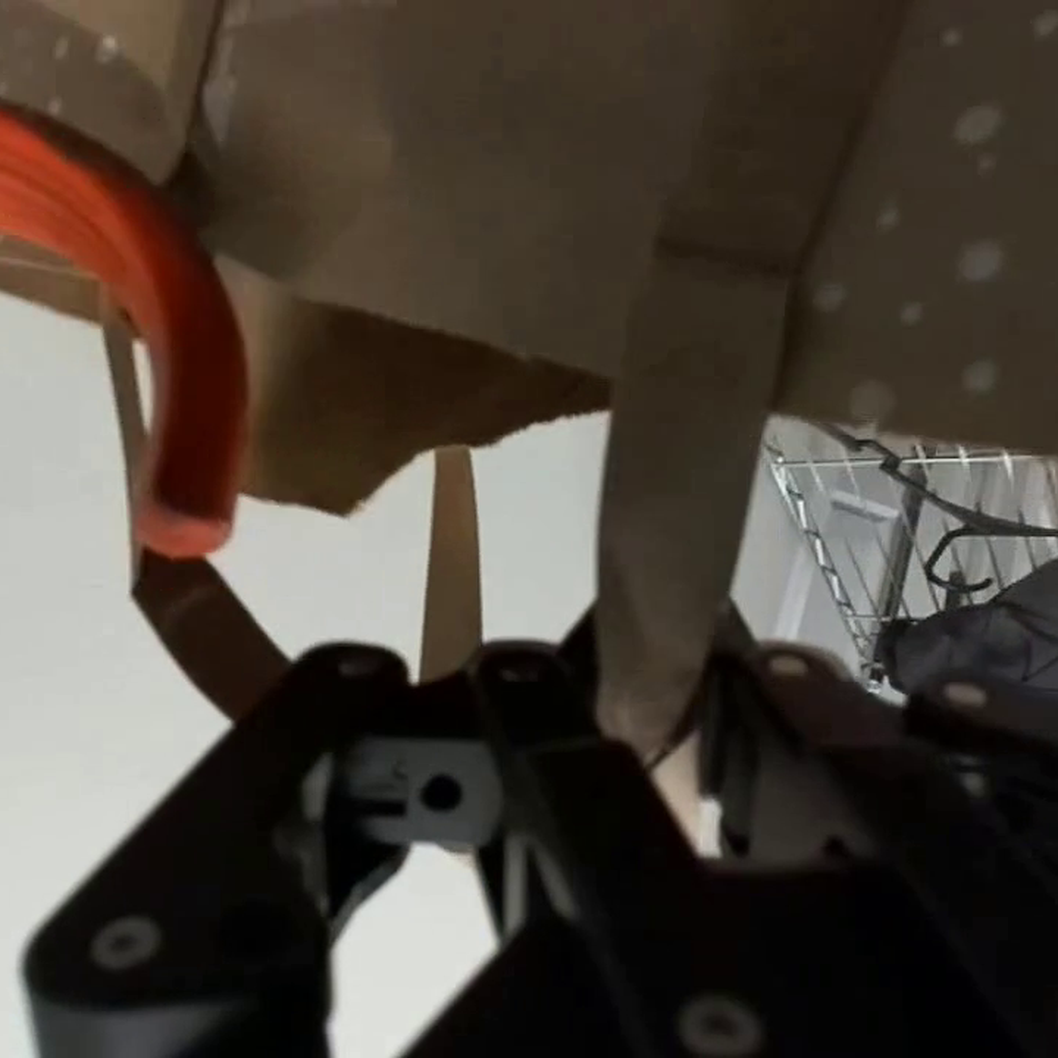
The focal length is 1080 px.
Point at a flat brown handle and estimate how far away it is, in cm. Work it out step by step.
Location: (679, 470)
Edge pixels: (599, 496), (744, 527)
Apparent size = √((744 - 599)² + (527 - 496)²) = 148 px
Physical size ≈ 1.7 cm
Distance from the camera = focal length · physical size / apparent size = 1080 · 1.7 / 148 = 12.4 cm
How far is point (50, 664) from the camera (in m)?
0.528
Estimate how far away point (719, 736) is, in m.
0.145
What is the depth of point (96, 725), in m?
0.547
